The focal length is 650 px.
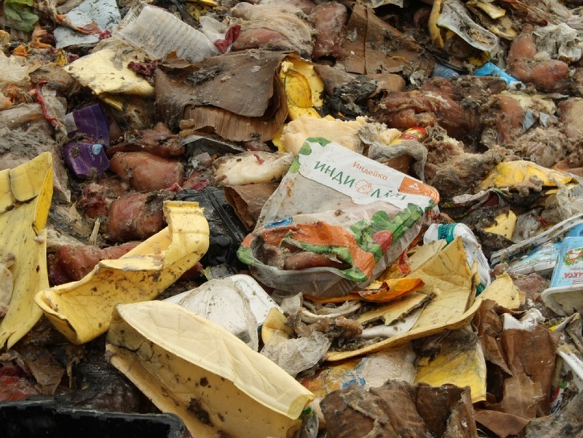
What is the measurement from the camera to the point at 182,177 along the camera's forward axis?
130 inches

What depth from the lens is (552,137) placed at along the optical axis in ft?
12.7

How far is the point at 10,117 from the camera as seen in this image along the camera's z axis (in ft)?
10.7

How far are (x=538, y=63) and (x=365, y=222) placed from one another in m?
2.53

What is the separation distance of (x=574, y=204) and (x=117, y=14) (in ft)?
10.2

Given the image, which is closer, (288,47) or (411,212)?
(411,212)

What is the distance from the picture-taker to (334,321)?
2334 mm

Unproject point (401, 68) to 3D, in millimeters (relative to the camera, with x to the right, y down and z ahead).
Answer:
(756, -1029, 4437)

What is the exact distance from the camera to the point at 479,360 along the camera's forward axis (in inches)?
86.6

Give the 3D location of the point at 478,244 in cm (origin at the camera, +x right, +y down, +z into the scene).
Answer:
(87, 12, 299)

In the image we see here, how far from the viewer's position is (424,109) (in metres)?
3.85

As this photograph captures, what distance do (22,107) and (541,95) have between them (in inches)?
128

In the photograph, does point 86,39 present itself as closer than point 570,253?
No

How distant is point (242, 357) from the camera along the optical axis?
1942mm

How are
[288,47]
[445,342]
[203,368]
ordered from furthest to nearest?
[288,47] → [445,342] → [203,368]

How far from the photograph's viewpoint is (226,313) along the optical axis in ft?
7.55

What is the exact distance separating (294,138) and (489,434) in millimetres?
1751

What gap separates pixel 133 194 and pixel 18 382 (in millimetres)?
1185

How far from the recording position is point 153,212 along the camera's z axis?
9.58 ft

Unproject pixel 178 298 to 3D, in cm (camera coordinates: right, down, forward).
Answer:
(-42, 29, 240)

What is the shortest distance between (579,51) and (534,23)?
0.44 m

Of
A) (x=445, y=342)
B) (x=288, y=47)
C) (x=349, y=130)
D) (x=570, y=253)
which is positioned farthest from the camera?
(x=288, y=47)

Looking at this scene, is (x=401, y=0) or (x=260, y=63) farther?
(x=401, y=0)
